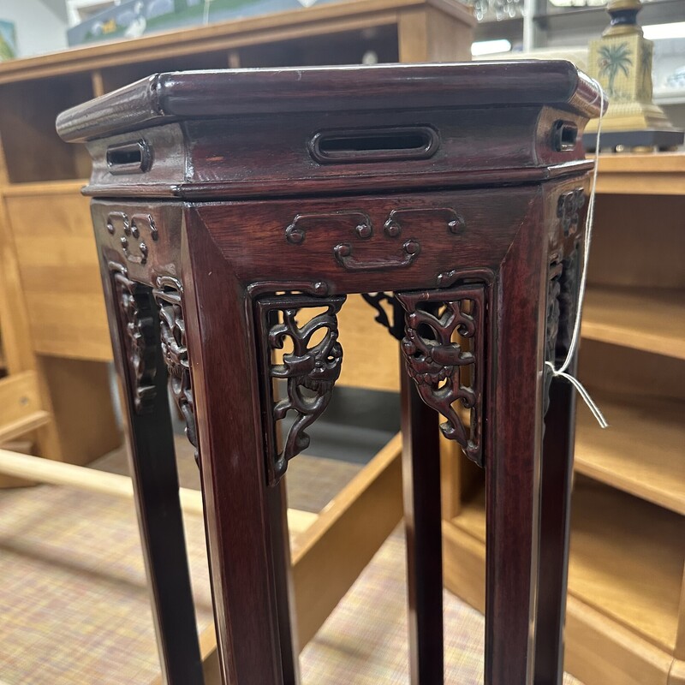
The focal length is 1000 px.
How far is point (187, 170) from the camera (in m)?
0.50
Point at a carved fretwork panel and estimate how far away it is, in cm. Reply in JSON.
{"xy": [295, 369], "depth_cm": 52.7}
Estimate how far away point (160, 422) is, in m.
0.70
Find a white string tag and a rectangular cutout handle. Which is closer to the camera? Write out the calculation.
White string tag: at (583, 282), depth ≈ 62.5 cm
Rectangular cutout handle: at (374, 145), depth ≈ 54.8 cm
Compare the depths: 54.8 < 62.5
Closer to the camera: rectangular cutout handle
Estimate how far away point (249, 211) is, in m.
0.51
